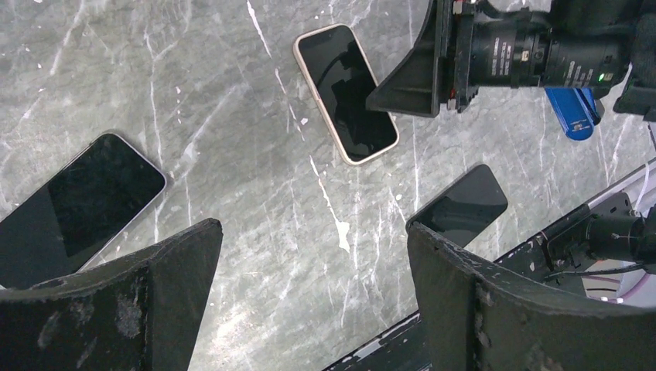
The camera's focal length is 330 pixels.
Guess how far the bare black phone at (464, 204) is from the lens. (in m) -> 0.424 m
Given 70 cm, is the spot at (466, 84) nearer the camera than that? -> yes
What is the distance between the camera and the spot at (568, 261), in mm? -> 475 mm
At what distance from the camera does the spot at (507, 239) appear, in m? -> 0.451 m
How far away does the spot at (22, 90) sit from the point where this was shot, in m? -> 0.281 m
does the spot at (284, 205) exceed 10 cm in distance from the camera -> yes
